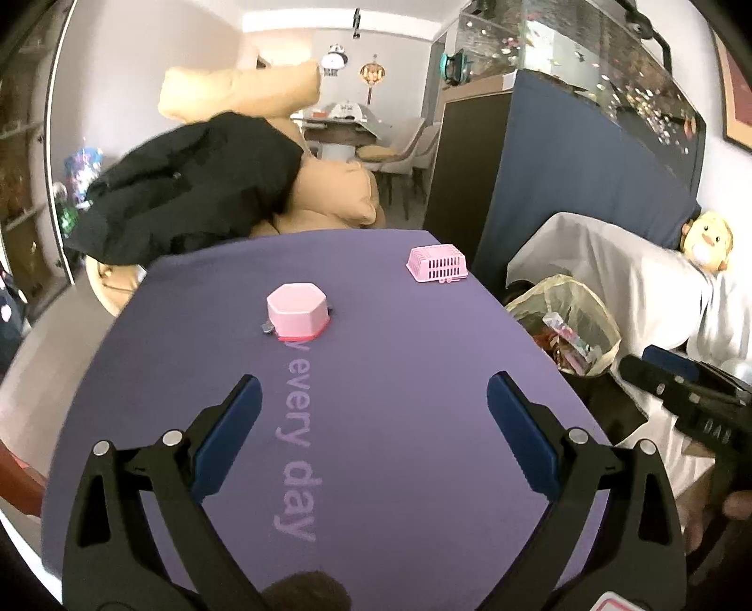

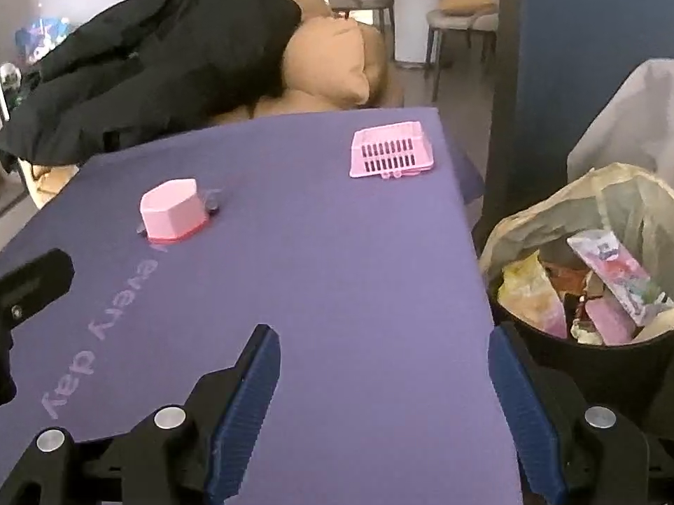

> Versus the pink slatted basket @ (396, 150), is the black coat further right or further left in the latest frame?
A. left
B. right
A. left
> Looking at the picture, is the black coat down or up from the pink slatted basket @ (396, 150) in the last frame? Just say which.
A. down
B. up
B. up
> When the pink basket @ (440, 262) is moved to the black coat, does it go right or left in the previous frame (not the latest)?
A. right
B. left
B. left
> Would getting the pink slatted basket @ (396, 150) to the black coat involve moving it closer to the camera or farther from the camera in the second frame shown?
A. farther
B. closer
A. farther
